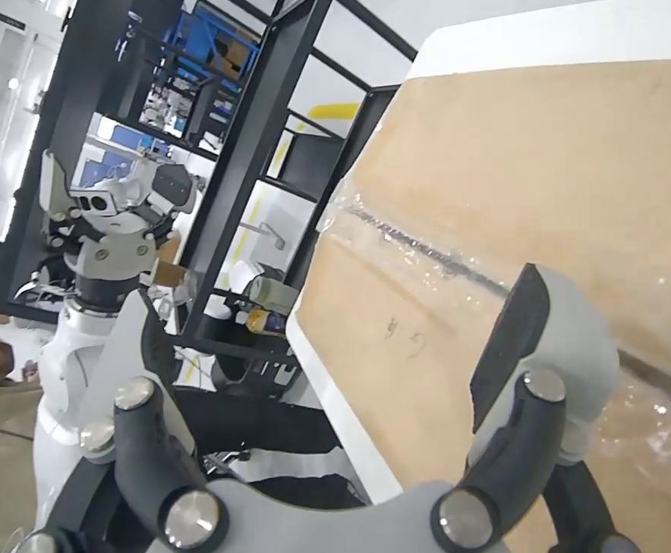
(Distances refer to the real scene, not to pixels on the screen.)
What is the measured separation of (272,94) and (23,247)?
1.688ft

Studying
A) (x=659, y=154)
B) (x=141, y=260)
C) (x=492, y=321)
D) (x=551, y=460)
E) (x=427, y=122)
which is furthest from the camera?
(x=141, y=260)

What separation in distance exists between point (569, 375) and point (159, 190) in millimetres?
389

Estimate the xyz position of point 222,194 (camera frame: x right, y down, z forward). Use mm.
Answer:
(-268, -183, 849)

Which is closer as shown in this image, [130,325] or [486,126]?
[130,325]

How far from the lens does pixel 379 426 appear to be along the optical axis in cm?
23.1

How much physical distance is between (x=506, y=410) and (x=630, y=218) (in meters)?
0.115

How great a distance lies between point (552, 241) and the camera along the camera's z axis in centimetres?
16.2

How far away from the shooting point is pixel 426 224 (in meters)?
0.235

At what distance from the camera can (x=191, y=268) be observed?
86.6 cm

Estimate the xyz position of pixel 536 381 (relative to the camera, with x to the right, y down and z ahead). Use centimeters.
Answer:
(3.9, 2.1, 7.2)

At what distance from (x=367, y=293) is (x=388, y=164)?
0.103 m

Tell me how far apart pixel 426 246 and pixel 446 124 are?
0.286 feet

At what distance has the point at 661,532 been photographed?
11.1 cm

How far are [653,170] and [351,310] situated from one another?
0.663 ft

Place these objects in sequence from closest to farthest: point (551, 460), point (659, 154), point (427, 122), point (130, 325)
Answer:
point (551, 460) < point (130, 325) < point (659, 154) < point (427, 122)

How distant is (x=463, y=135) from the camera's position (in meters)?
0.224

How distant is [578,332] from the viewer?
0.077 metres

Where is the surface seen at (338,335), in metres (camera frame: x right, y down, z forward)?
(0.000, 0.048, 0.292)

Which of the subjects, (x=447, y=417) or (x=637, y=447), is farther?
(x=447, y=417)

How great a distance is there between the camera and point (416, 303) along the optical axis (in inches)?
8.96

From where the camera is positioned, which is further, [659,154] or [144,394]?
[659,154]

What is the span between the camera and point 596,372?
7.5 centimetres
